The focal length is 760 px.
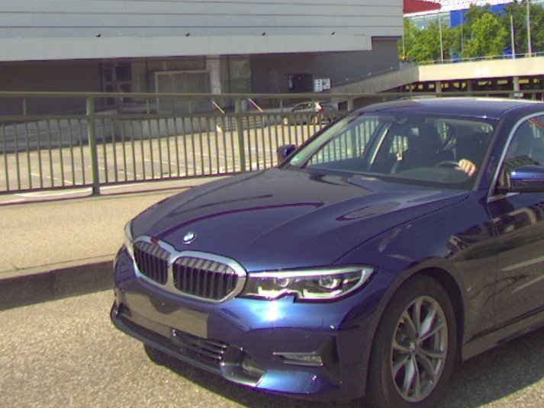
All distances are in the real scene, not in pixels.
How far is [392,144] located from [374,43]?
61.5 metres

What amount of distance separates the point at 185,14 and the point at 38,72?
1156cm

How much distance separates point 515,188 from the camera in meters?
4.43

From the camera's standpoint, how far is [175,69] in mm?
50343

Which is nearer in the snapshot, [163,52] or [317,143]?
[317,143]

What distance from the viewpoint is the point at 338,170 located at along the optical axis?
15.6ft

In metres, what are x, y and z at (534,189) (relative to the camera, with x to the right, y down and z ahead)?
(1.46, -0.09, 4.51)

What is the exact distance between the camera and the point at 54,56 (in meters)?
39.2

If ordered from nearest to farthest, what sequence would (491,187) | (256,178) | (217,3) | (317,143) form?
(491,187) < (256,178) < (317,143) < (217,3)

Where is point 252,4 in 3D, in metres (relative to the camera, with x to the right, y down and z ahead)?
(-1.31, -14.14, 55.00)

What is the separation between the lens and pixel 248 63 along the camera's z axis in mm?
55794

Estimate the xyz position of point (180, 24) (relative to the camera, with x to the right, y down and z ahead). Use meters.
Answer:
(-6.18, -11.71, 50.60)

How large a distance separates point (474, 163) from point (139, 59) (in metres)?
45.7

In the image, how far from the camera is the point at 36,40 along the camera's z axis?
38350mm

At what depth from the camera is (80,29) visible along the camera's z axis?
149 feet

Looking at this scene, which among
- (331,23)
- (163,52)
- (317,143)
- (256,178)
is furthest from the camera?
(331,23)

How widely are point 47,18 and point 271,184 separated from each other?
42988 mm

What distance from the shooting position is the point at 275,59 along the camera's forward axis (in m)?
57.8

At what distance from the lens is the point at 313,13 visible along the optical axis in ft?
194

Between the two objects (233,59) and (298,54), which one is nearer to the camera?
(233,59)

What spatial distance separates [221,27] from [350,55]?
14498 millimetres

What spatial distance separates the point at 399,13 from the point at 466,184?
6493cm

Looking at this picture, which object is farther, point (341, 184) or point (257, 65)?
point (257, 65)
